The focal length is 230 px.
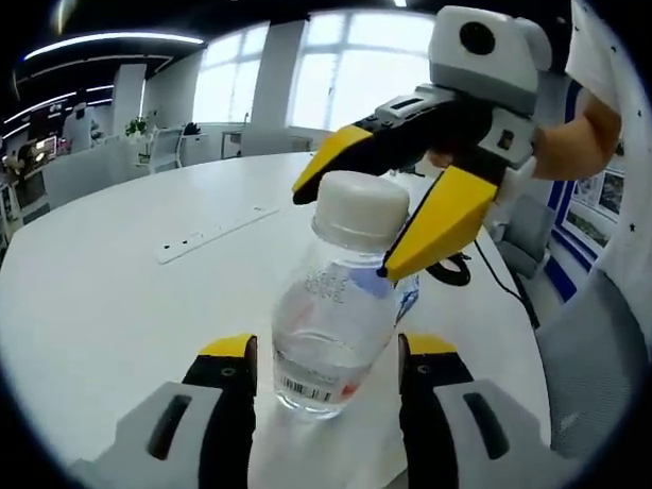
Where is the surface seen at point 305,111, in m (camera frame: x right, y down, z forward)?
(-0.266, -1.672, 2.449)

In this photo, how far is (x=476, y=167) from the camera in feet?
0.226

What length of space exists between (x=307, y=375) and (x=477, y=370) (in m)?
0.226

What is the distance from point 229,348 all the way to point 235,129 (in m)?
3.616

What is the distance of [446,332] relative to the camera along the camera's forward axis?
0.242 meters

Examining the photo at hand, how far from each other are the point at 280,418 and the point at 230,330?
0.344 feet

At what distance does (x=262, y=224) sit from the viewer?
1.374ft

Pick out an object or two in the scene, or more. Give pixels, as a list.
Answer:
- clear plastic bottle (332, 325)
- white bench (120, 304)

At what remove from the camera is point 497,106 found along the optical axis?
8.6 centimetres

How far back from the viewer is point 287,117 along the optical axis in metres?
2.536

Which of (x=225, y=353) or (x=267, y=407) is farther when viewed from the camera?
(x=267, y=407)

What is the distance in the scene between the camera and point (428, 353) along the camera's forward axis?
81 mm

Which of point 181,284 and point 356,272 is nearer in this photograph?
point 356,272

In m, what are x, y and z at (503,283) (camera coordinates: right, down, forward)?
(0.378, 0.086, 0.360)

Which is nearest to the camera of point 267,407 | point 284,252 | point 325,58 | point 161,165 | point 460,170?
point 460,170

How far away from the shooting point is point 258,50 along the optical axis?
2294mm

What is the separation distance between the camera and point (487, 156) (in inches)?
2.79

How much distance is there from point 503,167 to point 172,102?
18.636 ft
